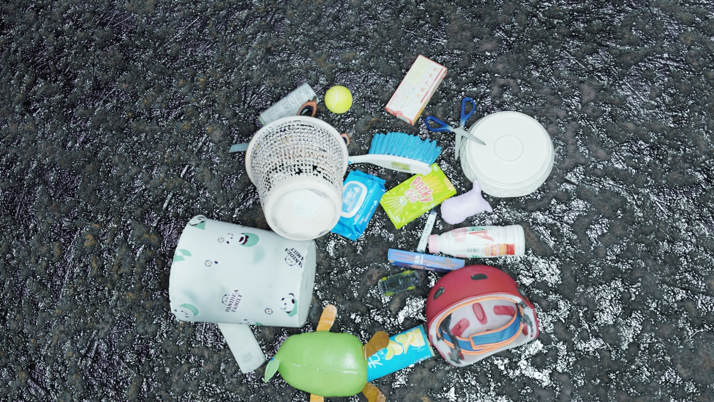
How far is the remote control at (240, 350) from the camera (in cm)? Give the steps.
Opposite edges: (225, 323), (250, 371)
True span across the line of sight ≈ 12.2 cm
Apparent span = √((250 - 225)² + (371 - 323)²) = 54 px
Focal length ≈ 510 px
Depth = focal length · true span / apparent span = 510 · 12.2 / 54 = 115.2 cm
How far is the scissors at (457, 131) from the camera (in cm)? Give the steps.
Opposite edges: (427, 128), (475, 103)
True span across the line of sight ≈ 12.2 cm
Apparent span = √((475 - 427)² + (128 - 103)²) = 54 px
Depth = focal length · true span / apparent span = 510 · 12.2 / 54 = 115.2 cm
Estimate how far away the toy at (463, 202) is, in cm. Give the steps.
Opposite edges: (441, 217), (482, 196)
True span across the line of sight ≈ 10.0 cm
Apparent span = √((482 - 441)² + (217 - 196)²) = 46 px
Depth = focal length · true span / apparent span = 510 · 10.0 / 46 = 110.9 cm
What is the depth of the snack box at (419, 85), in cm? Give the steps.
Opposite edges: (433, 61), (397, 117)
True span across the line of sight ≈ 16.0 cm
Apparent span = √((433 - 397)² + (117 - 61)²) = 67 px
Depth = focal length · true span / apparent span = 510 · 16.0 / 67 = 121.8 cm
